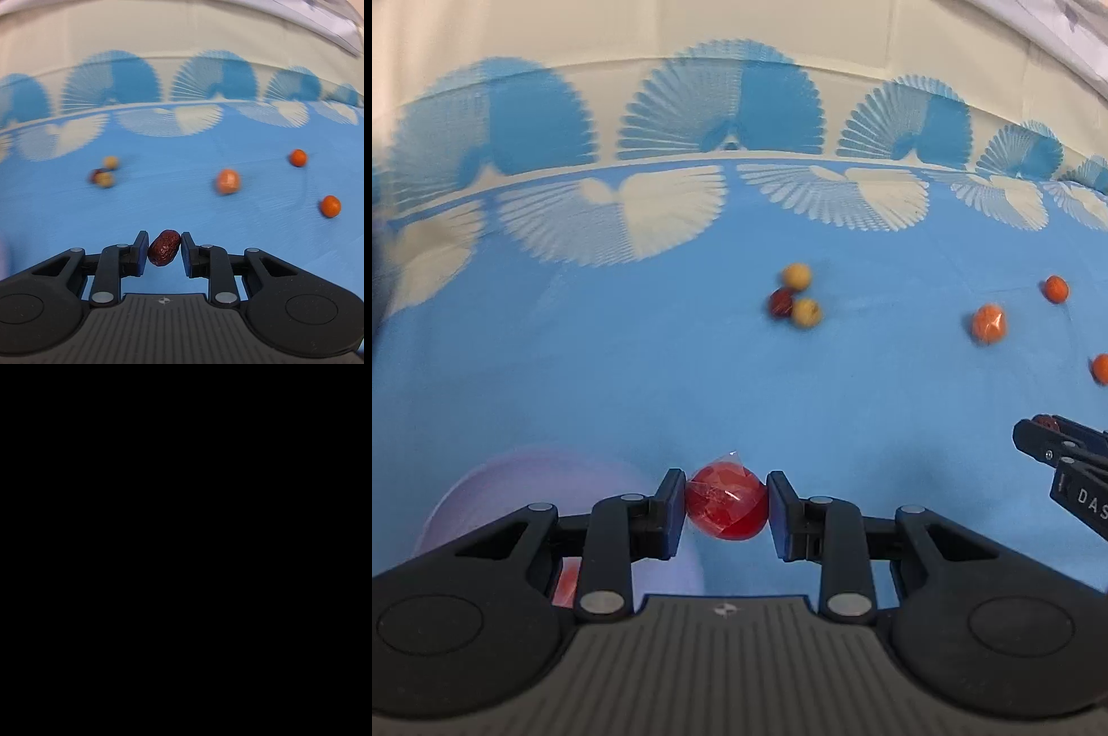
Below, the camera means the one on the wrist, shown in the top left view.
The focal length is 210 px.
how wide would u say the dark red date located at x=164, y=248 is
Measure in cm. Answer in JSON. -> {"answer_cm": 1.7}
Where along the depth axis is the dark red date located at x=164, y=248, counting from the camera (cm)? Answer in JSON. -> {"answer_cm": 12.7}
